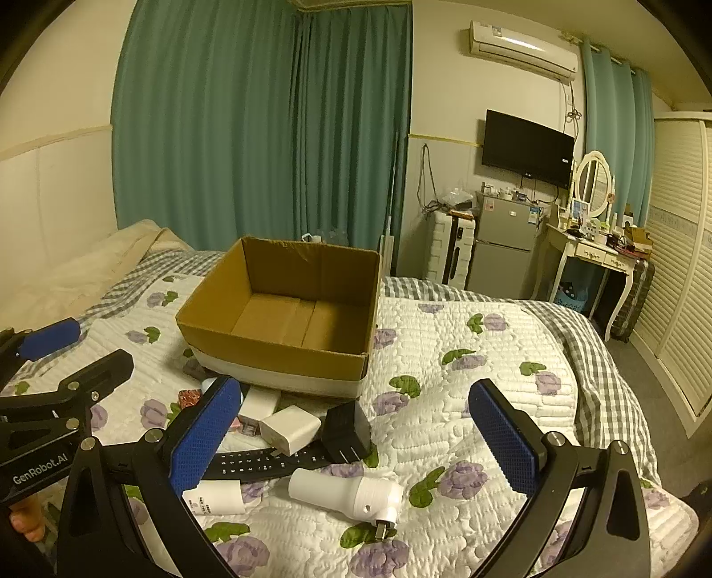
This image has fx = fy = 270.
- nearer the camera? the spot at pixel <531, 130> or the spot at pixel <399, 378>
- the spot at pixel <399, 378>
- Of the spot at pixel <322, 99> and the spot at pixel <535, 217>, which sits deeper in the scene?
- the spot at pixel <322, 99>
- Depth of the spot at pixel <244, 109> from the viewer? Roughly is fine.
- 1.3 m
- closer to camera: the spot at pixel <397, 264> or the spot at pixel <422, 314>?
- the spot at pixel <422, 314>
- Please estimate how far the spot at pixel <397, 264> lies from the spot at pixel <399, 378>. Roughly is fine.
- 1.9 m
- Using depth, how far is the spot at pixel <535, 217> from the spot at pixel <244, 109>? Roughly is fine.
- 1.9 m
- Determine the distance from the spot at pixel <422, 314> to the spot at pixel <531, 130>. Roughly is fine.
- 1.9 m
